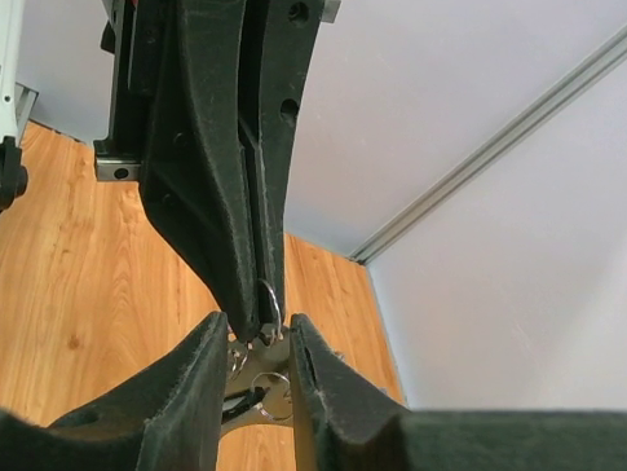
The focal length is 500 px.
From the camera's point of view, is the point at (204, 368) or the point at (60, 78) farther away?
the point at (60, 78)
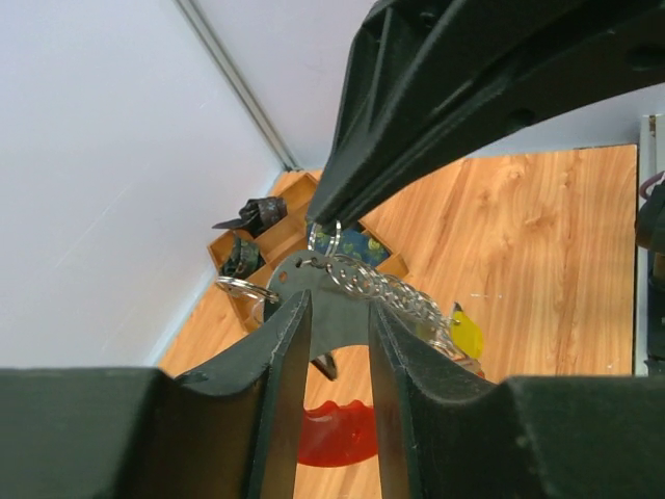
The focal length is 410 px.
From the camera's point of view, is the point at (150, 255) or the point at (12, 217) farther away?
the point at (150, 255)
